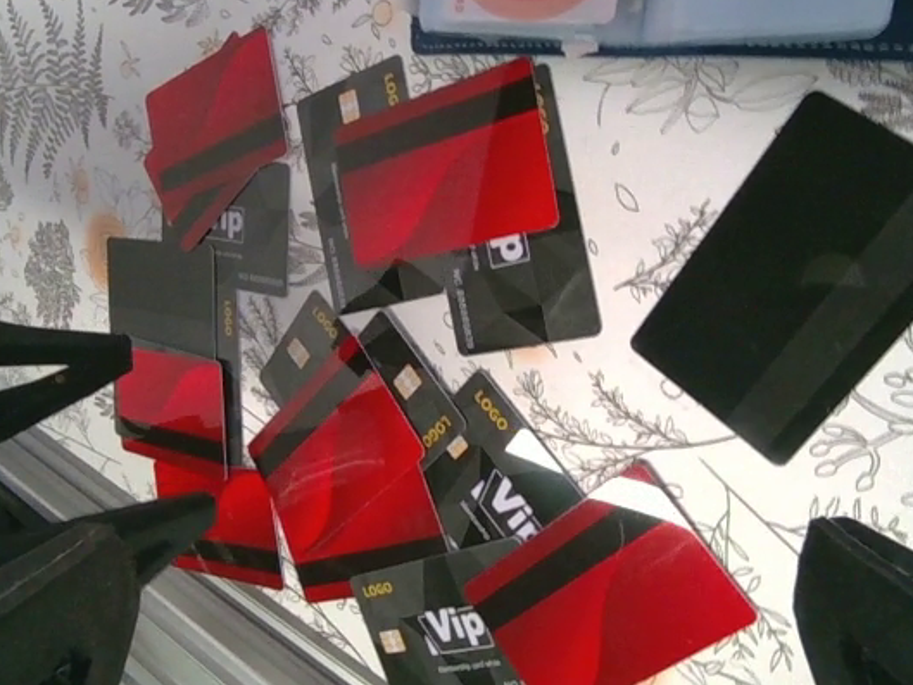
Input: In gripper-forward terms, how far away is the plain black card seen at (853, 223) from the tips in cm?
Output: approx. 10.5 cm
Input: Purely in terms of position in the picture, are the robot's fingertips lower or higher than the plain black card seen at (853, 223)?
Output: lower
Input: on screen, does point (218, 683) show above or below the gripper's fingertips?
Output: below
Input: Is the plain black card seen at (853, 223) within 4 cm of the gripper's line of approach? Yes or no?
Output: no
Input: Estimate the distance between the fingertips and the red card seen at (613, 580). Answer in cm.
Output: approx. 15.0 cm
